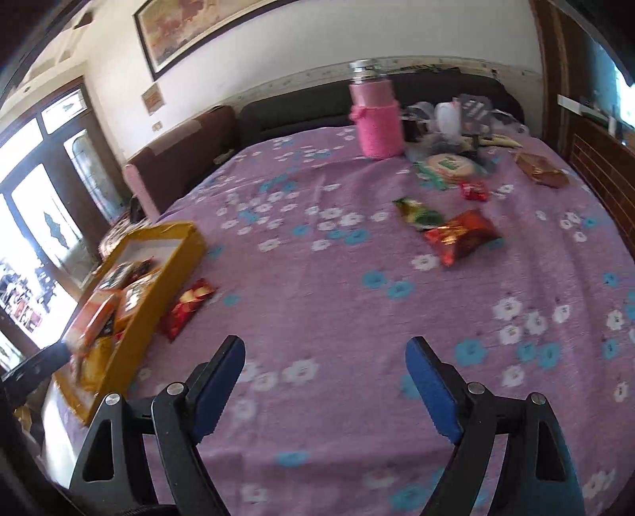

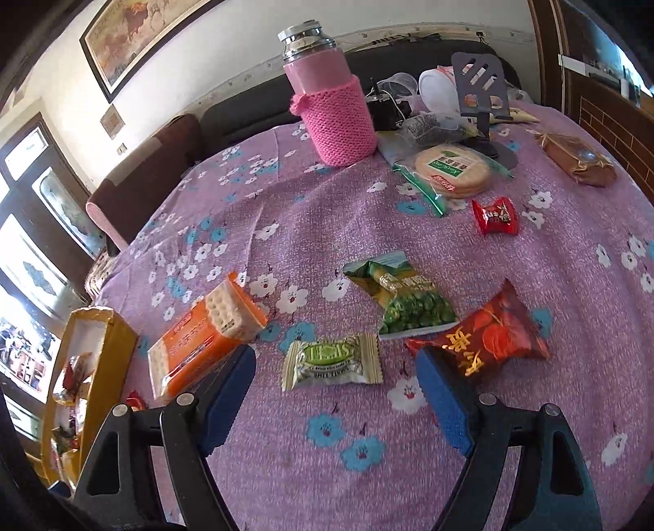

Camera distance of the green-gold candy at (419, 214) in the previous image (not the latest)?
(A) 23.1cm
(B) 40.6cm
A

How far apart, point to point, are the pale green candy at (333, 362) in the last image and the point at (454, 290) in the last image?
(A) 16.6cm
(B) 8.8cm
B

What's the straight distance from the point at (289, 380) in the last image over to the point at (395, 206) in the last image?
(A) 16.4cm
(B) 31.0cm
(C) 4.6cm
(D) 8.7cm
A

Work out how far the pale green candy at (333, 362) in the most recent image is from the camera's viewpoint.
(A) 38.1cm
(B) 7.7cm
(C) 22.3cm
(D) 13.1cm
D

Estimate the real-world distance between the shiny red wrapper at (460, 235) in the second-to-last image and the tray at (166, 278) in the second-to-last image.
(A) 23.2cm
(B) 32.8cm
B

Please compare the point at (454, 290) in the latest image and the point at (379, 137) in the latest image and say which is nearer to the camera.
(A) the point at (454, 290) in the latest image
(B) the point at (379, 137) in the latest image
A

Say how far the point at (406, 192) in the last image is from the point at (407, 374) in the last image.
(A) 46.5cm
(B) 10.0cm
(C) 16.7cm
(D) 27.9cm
C

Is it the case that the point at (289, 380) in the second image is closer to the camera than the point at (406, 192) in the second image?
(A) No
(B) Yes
B

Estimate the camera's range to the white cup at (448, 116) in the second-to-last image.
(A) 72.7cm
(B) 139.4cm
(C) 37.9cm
C

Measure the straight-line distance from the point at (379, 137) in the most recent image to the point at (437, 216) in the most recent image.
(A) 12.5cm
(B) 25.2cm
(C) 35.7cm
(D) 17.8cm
D

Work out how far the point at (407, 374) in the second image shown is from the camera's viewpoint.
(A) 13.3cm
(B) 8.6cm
A

